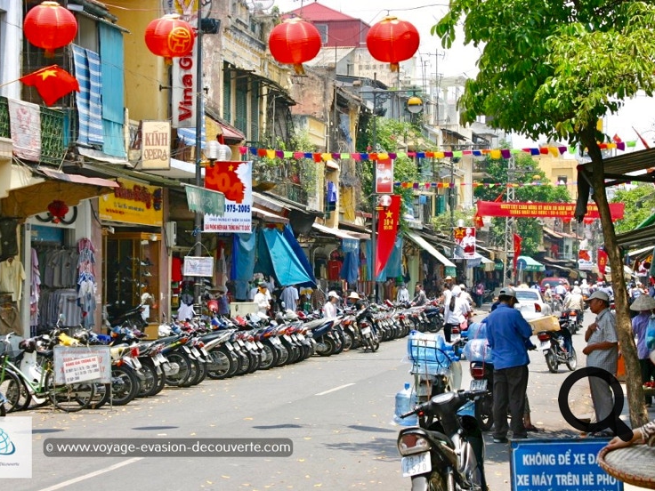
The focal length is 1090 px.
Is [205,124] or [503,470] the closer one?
[503,470]

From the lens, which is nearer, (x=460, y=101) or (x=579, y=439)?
(x=579, y=439)

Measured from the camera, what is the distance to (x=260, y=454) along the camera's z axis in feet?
37.1

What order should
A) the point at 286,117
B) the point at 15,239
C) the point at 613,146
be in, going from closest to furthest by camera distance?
the point at 15,239, the point at 613,146, the point at 286,117

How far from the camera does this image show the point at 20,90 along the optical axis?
2146 centimetres

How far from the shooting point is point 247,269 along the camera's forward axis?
107 feet

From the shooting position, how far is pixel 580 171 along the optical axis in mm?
10834

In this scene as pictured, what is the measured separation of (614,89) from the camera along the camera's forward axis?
10196mm

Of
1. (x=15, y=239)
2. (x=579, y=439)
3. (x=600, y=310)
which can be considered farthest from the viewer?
(x=15, y=239)

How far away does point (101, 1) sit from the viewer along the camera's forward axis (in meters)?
27.2

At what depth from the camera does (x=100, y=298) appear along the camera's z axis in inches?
999

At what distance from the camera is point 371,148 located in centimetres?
5085

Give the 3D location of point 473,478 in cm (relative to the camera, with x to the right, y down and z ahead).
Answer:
(107, 171, 802)

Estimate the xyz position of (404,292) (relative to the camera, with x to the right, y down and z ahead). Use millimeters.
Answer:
(3141, 1907, 44518)

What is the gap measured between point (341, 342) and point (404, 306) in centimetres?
858

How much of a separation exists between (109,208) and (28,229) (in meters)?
3.62

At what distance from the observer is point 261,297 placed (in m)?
28.8

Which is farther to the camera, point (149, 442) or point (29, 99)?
point (29, 99)

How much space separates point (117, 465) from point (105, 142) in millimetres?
13719

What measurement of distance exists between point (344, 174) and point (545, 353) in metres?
28.3

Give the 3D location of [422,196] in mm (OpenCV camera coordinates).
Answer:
(5741, -2992, 66089)

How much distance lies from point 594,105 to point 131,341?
8.92 metres

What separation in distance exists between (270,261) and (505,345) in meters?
21.4
